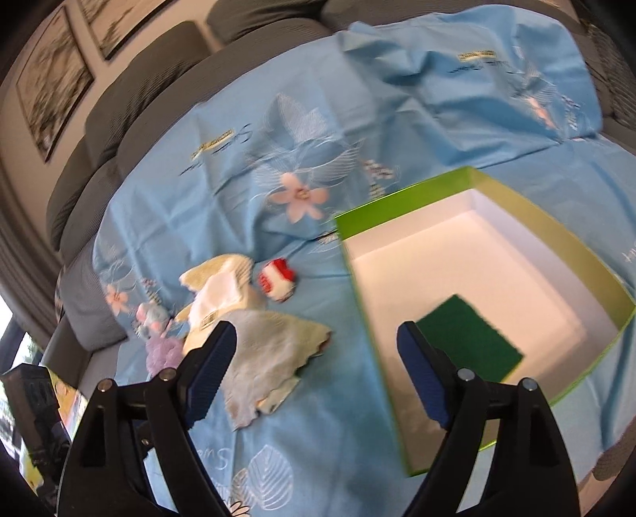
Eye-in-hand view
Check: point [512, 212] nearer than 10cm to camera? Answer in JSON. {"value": false}
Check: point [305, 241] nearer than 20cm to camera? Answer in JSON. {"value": false}
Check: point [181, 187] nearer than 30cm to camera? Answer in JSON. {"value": false}
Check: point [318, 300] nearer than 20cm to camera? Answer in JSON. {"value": false}
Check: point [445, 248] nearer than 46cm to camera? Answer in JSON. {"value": true}
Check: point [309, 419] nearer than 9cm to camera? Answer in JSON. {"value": false}
